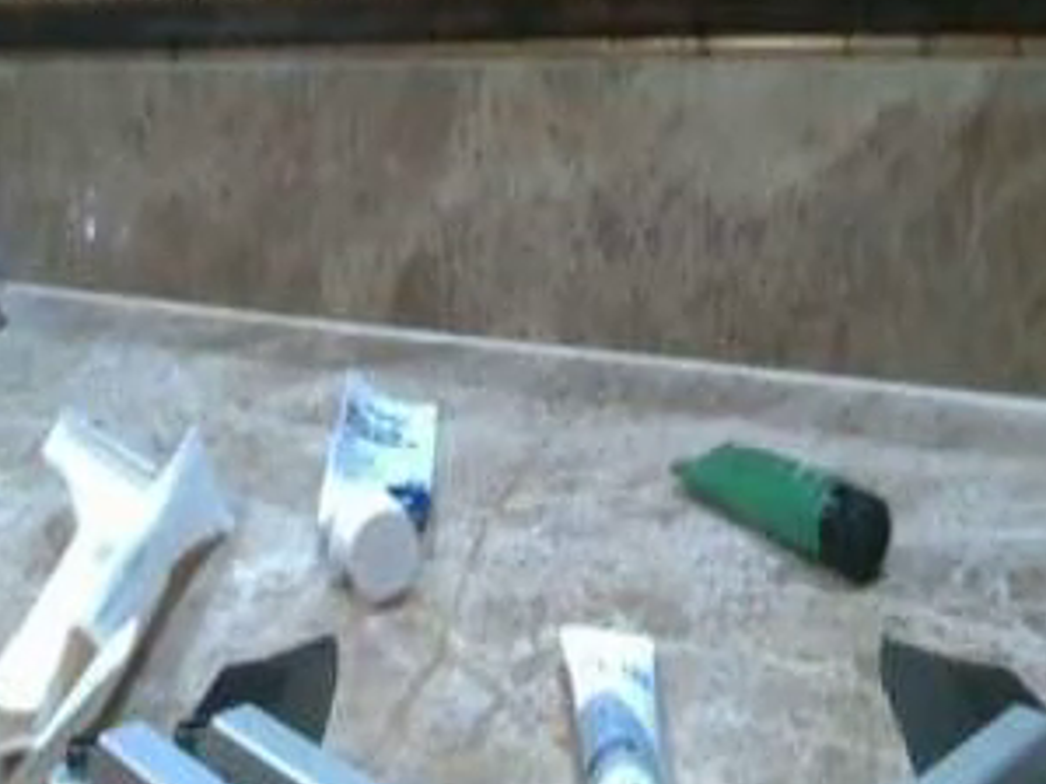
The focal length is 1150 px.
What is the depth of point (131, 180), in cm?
75.3
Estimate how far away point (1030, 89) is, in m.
0.510
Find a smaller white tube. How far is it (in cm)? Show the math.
Location: (613, 694)
Edge pixels: (573, 715), (660, 705)
Span in pixels = √((660 − 573)² + (715 − 705)²) = 88 px
True span ≈ 2.9 cm
Distance = focal length × true span ÷ span in pixels = 1150 × 2.9 ÷ 88 = 37.9 cm
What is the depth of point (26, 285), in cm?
81.3
